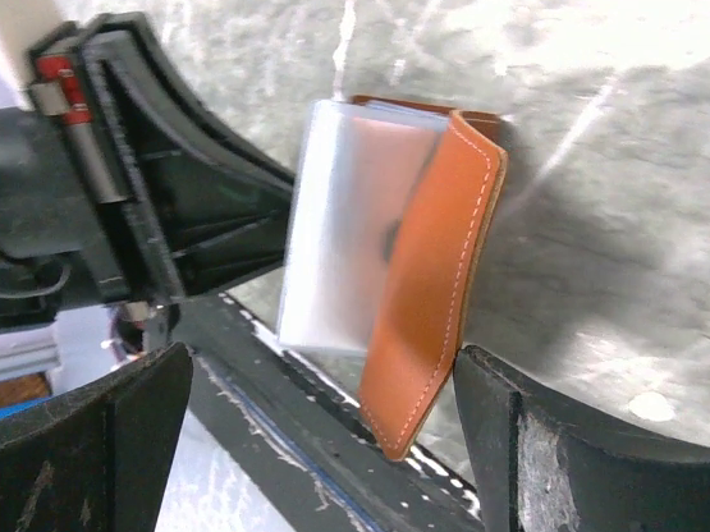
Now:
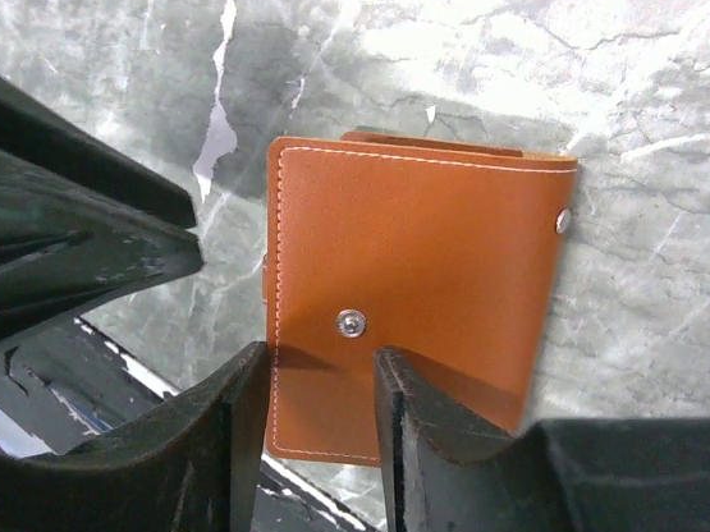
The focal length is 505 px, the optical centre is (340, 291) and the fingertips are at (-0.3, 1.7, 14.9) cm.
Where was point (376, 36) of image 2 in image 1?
[457, 14]
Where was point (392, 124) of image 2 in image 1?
[467, 83]
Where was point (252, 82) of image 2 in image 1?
[363, 70]
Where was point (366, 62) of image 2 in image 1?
[449, 36]
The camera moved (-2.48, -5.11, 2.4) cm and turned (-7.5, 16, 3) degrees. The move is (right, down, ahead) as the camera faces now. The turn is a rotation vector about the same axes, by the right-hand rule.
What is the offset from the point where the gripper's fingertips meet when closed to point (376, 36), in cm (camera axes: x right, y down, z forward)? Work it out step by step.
Match in image 1: (457, 14)
Lens distortion: small
Without the rotation = (457, 14) rotated by (7.5, -16, -3) degrees = (300, -74)
Shift in y = -74 - 36 = -110 px
Pixels from centre = -74 - 291 = -365 px
Depth = (focal length · move down - pixels from centre · move ahead) / shift = (505 · (-5.11) - (-365) · 2.4) / (-110) = (-2580.55 - (-876)) / (-110) = -1704.55 / (-110) = 15.5 cm
Right of the camera = (x - centre x) · depth / focal length = (376 - 340) · 15.5 / 505 = 1.1 cm
Down from the camera = (y - centre y) · depth / focal length = (36 - 291) · 15.5 / 505 = -7.8 cm
Offset = (right, down, depth) - fingertips = (1.1, -7.8, 15.5) - (-0.3, 1.7, 14.9) = (1.4, -9.5, 0.6) cm
Between the fingers? no
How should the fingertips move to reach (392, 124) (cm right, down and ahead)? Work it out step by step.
Match in image 1: (467, 83)
Lens distortion: small
Without the rotation = (467, 83) rotated by (7.5, -16, -3) degrees = (314, 5)
Shift in y = 5 - 124 = -119 px
Pixels from centre = 5 - 291 = -286 px
Depth = (focal length · move down - pixels from centre · move ahead) / shift = (505 · (-5.11) - (-286) · 2.4) / (-119) = (-2580.55 - (-686.4)) / (-119) = -1894.15 / (-119) = 15.9 cm
Right of the camera = (x - centre x) · depth / focal length = (392 - 340) · 15.9 / 505 = 1.6 cm
Down from the camera = (y - centre y) · depth / focal length = (124 - 291) · 15.9 / 505 = -5.3 cm
Offset = (right, down, depth) - fingertips = (1.6, -5.3, 15.9) - (-0.3, 1.7, 14.9) = (1.9, -7.0, 1.0) cm
Between the fingers? no
